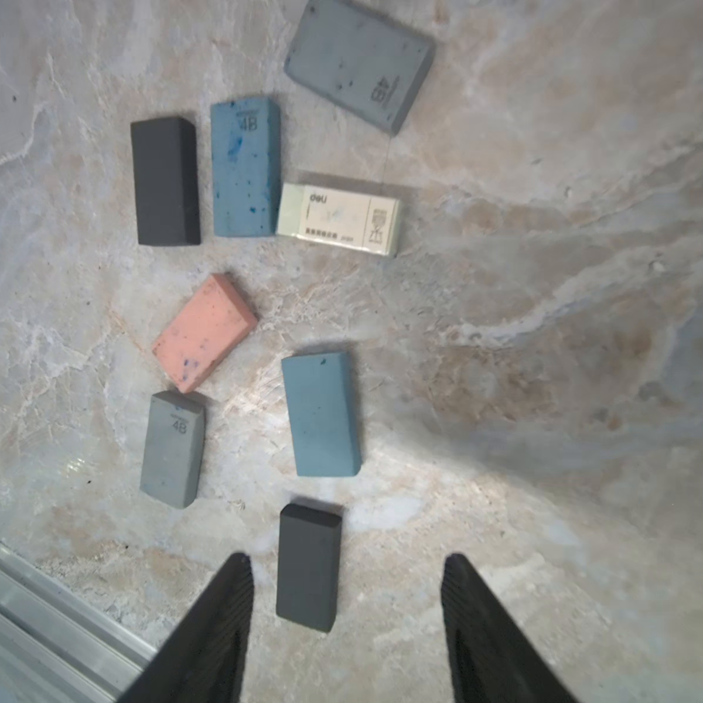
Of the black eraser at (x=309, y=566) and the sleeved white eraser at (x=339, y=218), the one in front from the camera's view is the sleeved white eraser.
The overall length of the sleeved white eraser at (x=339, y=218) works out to 44 millimeters.
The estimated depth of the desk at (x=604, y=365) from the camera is 127 millimeters.
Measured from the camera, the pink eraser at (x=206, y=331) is 160 millimeters away.
